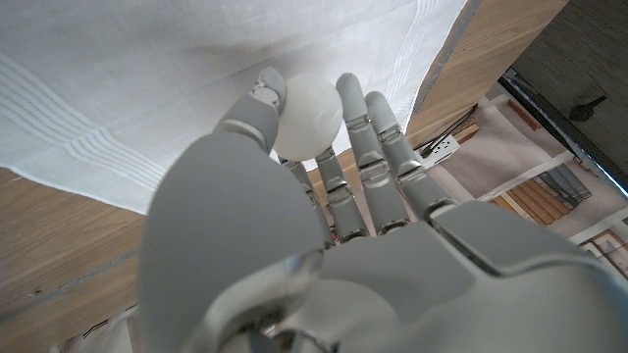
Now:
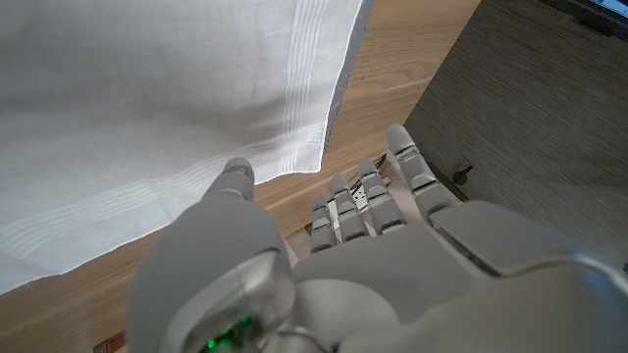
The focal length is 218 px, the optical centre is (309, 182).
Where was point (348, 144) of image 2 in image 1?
[439, 103]
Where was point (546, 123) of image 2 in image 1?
out of view
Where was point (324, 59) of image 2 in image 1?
[431, 48]
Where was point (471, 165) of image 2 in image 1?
[605, 95]
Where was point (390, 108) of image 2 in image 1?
[489, 64]
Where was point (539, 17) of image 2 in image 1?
out of view
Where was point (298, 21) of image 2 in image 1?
[417, 32]
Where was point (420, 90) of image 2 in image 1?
[531, 37]
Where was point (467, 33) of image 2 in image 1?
out of view
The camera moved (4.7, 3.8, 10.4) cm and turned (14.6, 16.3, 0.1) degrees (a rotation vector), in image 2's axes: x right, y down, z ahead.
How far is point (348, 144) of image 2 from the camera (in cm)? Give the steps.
Match in image 1: (439, 103)
Lens distortion: small, but non-square pixels can throw off triangulation
Depth by eye ≈ 36.9 cm
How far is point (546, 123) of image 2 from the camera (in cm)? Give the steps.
Match in image 1: out of view, so can't triangulate
Depth by eye ≈ 110.9 cm
